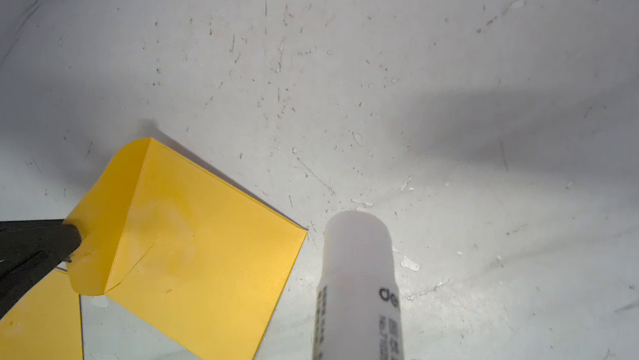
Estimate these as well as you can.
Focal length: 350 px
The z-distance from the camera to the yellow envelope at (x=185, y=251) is 23 centimeters.
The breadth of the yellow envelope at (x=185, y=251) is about 13 centimeters.
